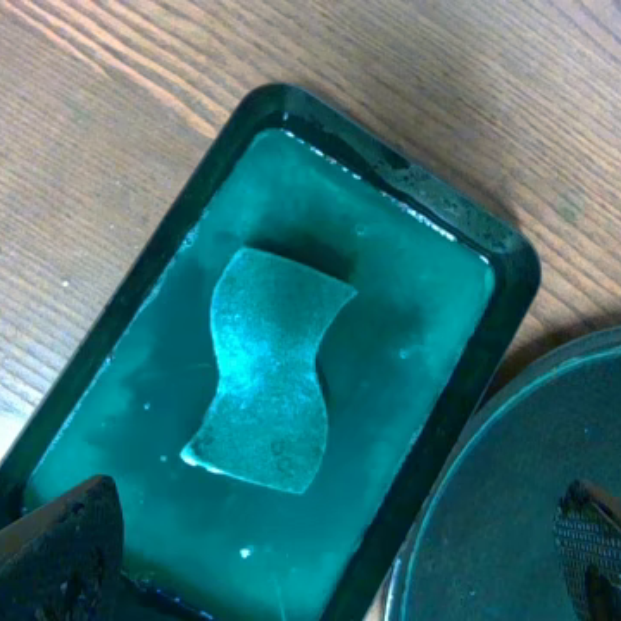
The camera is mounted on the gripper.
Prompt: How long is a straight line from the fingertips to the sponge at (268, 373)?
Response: About 0.201 metres straight-line.

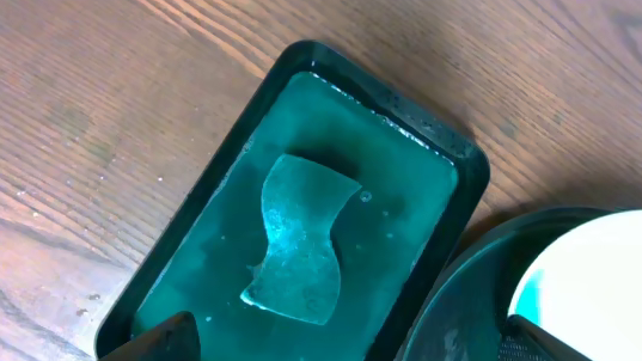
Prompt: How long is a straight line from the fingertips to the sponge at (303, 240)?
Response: About 0.198 metres straight-line.

